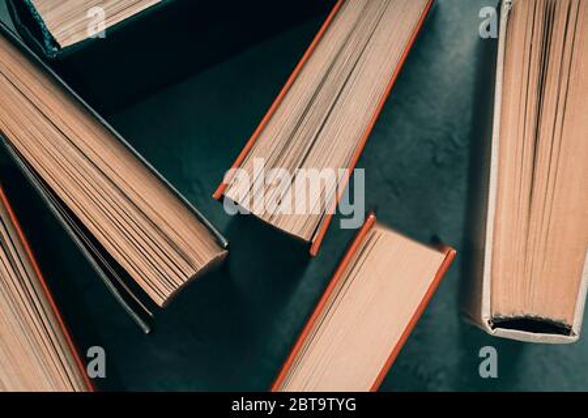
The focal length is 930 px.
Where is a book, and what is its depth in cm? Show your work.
Position in the image: (365, 312)
Endpoints: (306, 391), (417, 243)
Span in the image = sqrt((417 - 306)^2 + (391 - 243)^2) = 185 px
Actual span ≈ 6.6 cm
Depth = focal length * actual span / span in the image = 930 * 6.6 / 185 = 33.2 cm
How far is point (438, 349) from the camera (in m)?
0.38
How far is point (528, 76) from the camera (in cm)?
32.4
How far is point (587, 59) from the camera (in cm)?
32.0
